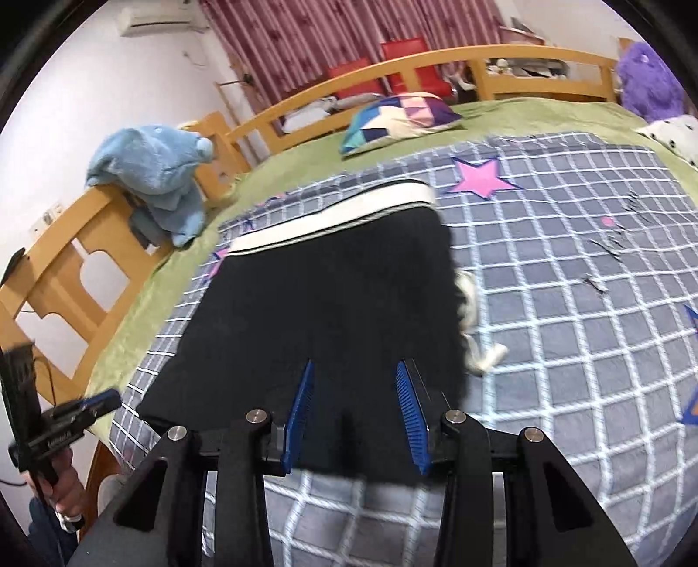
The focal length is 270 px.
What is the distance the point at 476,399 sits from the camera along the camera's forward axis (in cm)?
16.8

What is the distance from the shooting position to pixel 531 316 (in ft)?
0.633

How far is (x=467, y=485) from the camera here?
0.165 feet

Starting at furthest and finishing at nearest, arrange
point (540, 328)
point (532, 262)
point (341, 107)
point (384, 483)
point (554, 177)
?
point (341, 107) > point (554, 177) > point (532, 262) > point (540, 328) > point (384, 483)

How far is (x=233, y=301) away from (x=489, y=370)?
0.260 metres

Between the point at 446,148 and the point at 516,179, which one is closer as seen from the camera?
the point at 516,179

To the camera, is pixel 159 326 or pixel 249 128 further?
pixel 249 128

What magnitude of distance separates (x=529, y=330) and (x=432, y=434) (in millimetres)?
165

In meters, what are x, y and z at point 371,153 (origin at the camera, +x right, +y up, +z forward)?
(0.046, 0.391, 0.658)

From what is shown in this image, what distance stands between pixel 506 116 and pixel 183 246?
3.613 ft

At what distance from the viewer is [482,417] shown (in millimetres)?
157

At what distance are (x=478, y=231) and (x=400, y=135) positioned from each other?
501 millimetres

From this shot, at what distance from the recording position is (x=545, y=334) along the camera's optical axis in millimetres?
177

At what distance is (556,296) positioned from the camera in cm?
19.3

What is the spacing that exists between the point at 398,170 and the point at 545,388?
0.401 meters

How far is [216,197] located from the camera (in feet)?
3.312

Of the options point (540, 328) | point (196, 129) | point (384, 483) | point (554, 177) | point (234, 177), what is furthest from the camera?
point (234, 177)

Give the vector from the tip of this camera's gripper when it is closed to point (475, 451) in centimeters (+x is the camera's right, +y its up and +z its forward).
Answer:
(3.3, -0.7, -6.8)

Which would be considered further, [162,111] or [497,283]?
[162,111]

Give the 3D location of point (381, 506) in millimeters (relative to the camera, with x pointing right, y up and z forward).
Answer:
(18, -137, 137)

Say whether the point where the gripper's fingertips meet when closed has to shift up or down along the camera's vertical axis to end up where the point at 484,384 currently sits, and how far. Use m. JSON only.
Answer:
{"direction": "down", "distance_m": 0.028}

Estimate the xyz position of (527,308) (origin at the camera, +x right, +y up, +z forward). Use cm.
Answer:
(15.1, -1.0, 20.0)

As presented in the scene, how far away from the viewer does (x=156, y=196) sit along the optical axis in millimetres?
640

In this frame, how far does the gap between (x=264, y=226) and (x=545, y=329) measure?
53.5cm

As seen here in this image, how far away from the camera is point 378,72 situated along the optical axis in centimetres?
74.0

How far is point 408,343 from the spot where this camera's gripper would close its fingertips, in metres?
0.059

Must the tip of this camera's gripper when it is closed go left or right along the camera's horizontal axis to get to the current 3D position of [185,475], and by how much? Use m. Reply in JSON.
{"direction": "left", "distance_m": 0.049}
